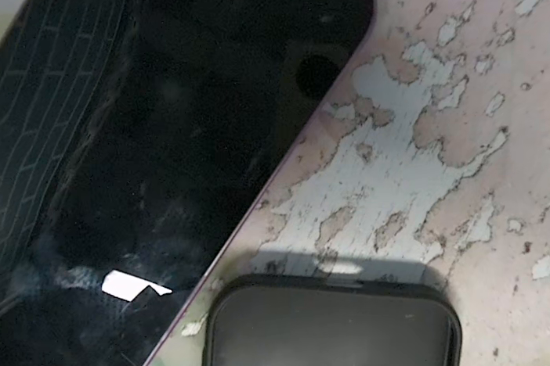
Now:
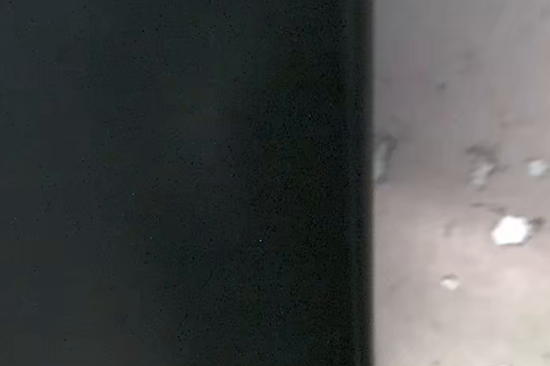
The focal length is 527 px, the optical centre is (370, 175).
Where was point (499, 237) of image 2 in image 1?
out of view
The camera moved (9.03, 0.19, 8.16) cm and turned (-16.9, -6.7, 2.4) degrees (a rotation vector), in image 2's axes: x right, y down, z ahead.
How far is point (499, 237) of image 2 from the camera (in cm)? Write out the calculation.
Match in image 1: out of view, so can't triangulate
Estimated depth ≈ 9.6 cm
